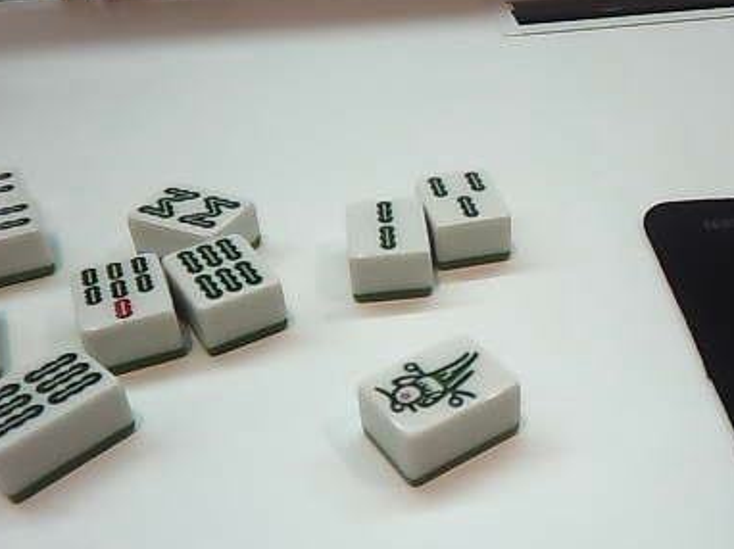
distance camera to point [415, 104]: 50.8 cm
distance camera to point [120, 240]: 41.0 cm
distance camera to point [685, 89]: 49.4 cm
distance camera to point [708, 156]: 42.8 cm
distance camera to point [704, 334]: 31.0 cm
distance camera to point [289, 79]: 55.3 cm
